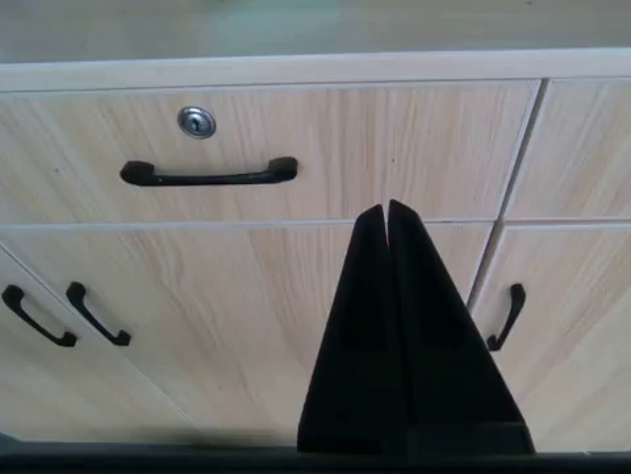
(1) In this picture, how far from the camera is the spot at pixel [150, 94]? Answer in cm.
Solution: 23.7
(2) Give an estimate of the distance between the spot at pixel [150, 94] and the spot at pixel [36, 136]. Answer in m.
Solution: 0.084
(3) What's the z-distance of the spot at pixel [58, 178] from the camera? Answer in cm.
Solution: 29.6
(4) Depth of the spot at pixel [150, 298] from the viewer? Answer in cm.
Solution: 43.3
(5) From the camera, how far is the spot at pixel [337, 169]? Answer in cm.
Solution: 27.1
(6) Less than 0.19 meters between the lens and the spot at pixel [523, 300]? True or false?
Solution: false
